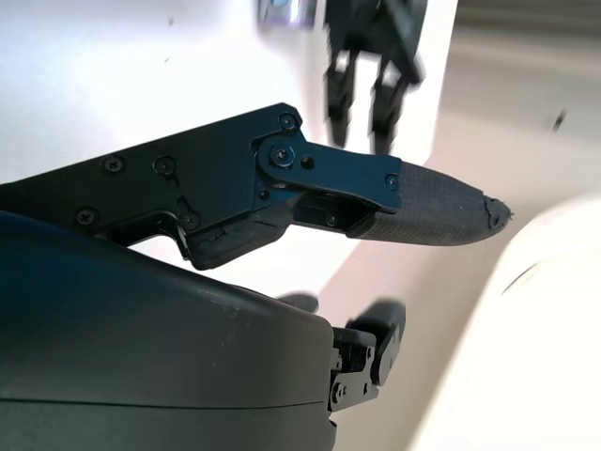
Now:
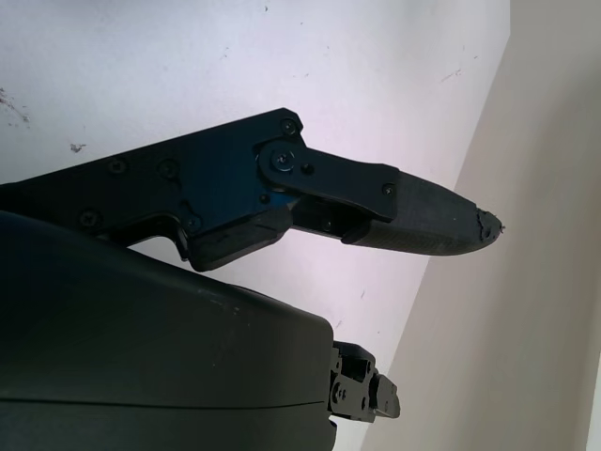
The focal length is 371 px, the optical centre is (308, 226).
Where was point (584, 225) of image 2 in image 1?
[435, 339]
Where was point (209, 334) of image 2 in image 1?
on the gripper
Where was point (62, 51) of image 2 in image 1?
out of view
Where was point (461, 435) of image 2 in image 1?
out of view
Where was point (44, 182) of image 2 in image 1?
on the gripper
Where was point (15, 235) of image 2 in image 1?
on the gripper
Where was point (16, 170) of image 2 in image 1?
out of view
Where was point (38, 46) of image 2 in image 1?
out of view
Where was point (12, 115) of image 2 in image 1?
out of view
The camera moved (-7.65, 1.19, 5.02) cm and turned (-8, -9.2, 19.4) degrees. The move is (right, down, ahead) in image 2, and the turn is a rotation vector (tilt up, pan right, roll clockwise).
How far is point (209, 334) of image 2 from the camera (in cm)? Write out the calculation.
In image 1: it moves with the camera, so can't triangulate
Depth by eye: about 6.6 cm
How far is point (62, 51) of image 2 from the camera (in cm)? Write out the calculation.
In image 1: out of view, so can't triangulate
Depth by eye: about 14.6 cm
